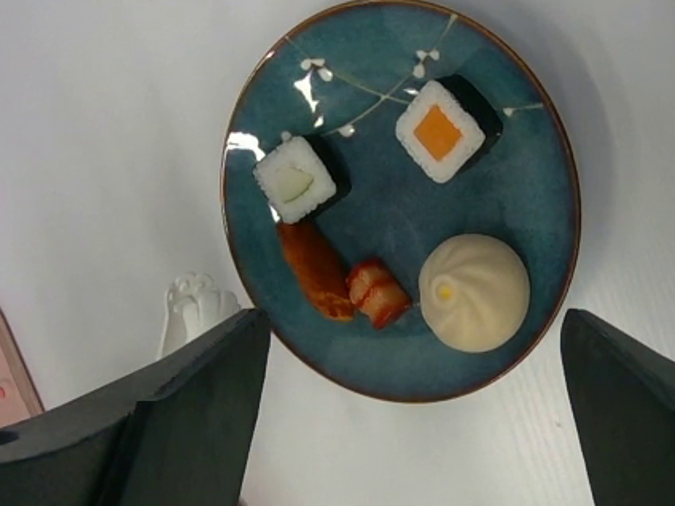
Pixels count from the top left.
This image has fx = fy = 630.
Question: Tell me whether the food at (472, 284) sits left of the fingers.
Answer: No.

Question: Would a 42 centimeters advance of the TCP along its approach vector fall short of the dark teal plate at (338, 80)?
Answer: No.

Question: Tell me whether the dark teal plate sits left of the fingers.
Answer: Yes.

Question: The food at (472, 284): still ahead of the fingertips after they advance 5 centimeters in the direction they face?
Answer: Yes.

